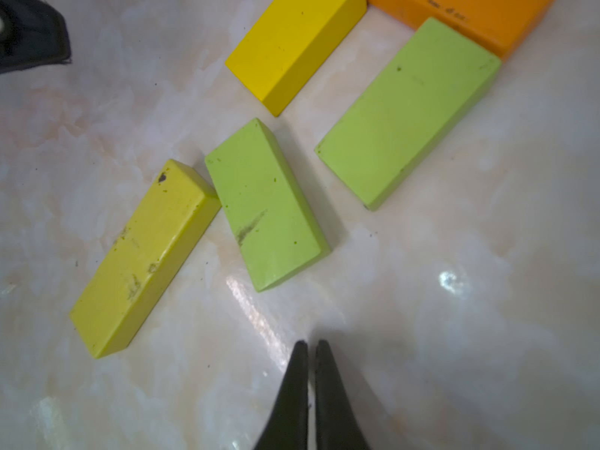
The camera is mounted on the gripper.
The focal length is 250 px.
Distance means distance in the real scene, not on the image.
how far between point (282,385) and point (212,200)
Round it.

8 cm.

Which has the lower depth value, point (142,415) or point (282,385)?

Point (282,385).

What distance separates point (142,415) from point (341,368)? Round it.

10 cm.

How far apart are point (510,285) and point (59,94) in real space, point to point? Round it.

28 cm.

